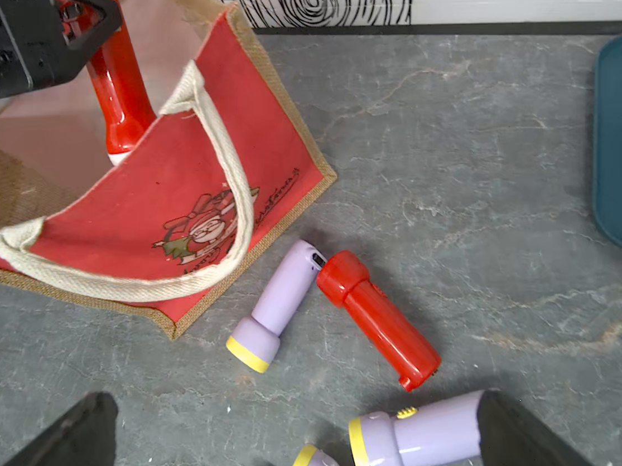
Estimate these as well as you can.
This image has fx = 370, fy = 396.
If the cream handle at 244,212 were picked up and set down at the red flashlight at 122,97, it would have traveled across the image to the left.
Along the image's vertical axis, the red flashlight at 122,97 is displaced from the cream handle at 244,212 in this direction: up.
